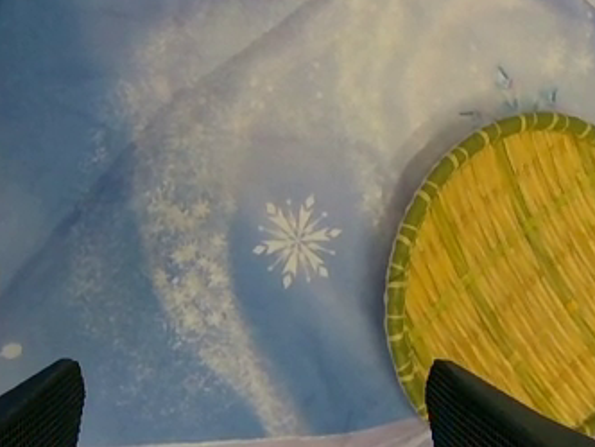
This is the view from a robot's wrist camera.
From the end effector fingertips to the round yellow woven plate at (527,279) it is 0.26 m.
